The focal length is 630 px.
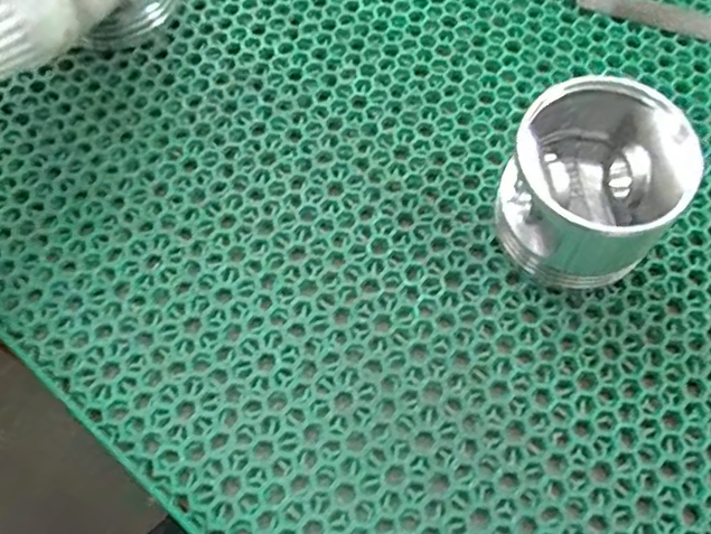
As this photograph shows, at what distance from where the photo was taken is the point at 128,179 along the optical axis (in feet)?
1.183

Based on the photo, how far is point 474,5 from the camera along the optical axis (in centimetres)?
40.4

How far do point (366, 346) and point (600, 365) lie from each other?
116 mm

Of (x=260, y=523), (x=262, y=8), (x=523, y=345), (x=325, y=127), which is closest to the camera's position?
(x=260, y=523)

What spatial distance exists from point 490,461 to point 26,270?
25.4 centimetres

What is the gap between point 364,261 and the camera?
0.330m

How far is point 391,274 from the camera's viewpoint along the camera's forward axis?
326 millimetres

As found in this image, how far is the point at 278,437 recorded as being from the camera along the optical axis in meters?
0.293

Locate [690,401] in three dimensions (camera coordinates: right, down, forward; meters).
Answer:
(0.161, 0.065, 0.286)

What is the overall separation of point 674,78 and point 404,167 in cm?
17.3

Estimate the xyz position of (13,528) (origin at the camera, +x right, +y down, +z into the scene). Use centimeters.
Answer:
(-49.1, 38.1, 91.9)

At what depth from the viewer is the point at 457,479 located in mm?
279

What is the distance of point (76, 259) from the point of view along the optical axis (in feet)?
1.116

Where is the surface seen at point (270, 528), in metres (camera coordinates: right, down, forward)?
(-0.037, 0.117, 0.274)

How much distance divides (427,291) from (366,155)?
90 mm

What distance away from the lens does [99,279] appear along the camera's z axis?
33.4 cm

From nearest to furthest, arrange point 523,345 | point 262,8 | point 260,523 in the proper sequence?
point 260,523, point 523,345, point 262,8

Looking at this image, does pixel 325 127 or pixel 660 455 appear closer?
pixel 660 455

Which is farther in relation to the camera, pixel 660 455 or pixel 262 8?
pixel 262 8

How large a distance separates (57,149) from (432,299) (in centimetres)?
22.7

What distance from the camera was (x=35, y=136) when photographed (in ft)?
1.232

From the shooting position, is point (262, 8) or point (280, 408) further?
point (262, 8)

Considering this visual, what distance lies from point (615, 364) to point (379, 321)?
4.67 inches
